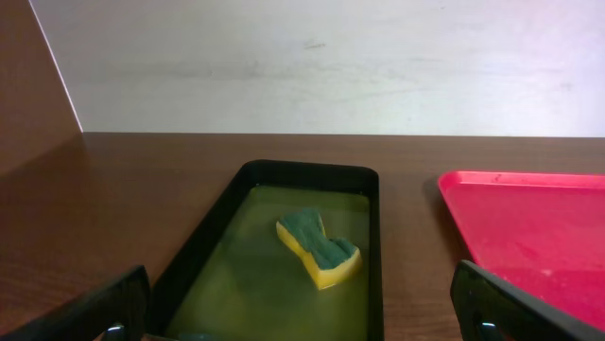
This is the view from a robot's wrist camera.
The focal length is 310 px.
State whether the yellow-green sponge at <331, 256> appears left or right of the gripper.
The yellow-green sponge at <331, 256>? right.

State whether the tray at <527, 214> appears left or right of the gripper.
The tray at <527, 214>? right.

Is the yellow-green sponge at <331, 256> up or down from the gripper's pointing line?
It's down in the gripper's frame.

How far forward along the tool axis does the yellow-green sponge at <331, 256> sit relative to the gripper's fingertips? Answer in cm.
Roughly 16.4 centimeters ahead of the tips.

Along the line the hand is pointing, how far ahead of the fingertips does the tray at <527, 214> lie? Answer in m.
0.248 meters ahead.

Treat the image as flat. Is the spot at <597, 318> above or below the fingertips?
The spot at <597, 318> appears below the fingertips in the image.

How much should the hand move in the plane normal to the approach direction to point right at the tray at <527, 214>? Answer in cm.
It's 28.2 centimeters to the right and 14.4 centimeters down in the gripper's frame.

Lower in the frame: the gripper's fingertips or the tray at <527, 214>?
The gripper's fingertips are lower in the frame.

